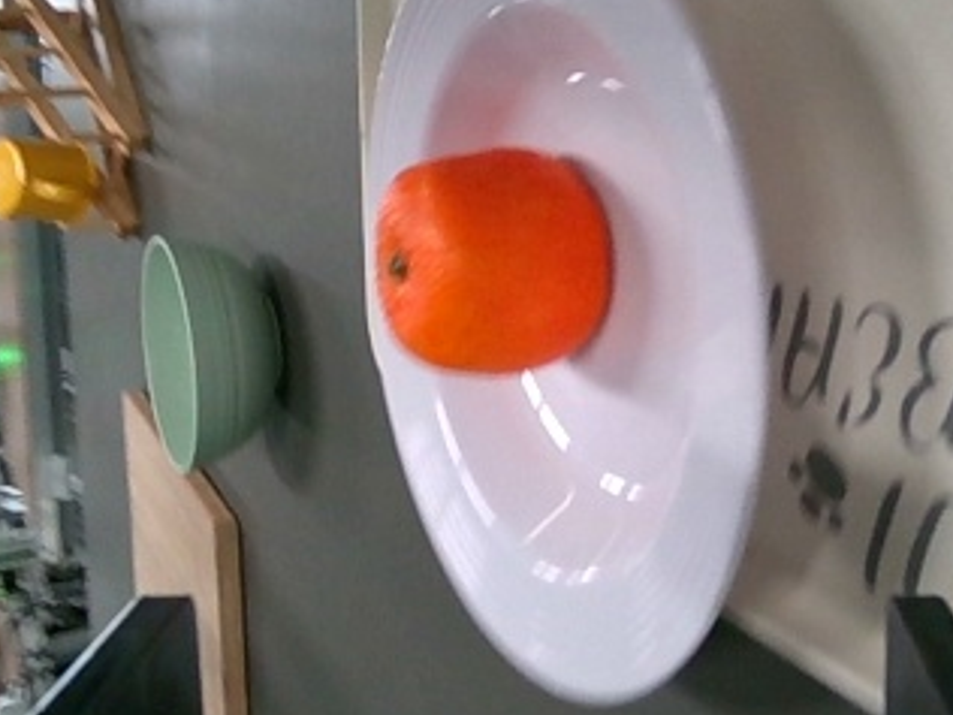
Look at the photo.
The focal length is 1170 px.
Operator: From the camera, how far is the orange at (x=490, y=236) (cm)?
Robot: 31.9 centimeters
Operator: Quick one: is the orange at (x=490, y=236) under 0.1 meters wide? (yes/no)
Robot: yes
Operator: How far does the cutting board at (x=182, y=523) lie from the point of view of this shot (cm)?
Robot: 85.6 centimeters
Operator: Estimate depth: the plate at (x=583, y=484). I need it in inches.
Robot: 13.9 inches
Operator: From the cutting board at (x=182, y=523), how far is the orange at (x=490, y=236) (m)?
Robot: 0.641 meters
